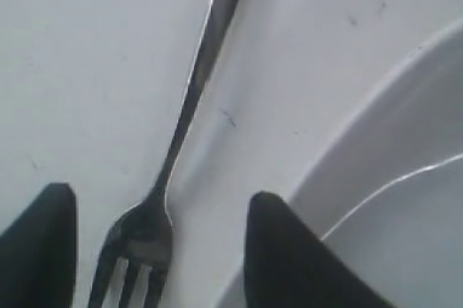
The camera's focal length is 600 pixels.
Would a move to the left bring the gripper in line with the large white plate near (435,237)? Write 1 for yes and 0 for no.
0
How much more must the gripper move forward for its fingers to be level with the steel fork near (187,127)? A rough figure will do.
8 centimeters.
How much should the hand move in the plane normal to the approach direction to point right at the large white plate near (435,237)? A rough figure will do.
9 centimeters right, 4 centimeters down.
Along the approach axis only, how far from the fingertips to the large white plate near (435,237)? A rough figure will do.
7 centimeters.
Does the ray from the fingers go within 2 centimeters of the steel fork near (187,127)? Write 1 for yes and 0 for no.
1
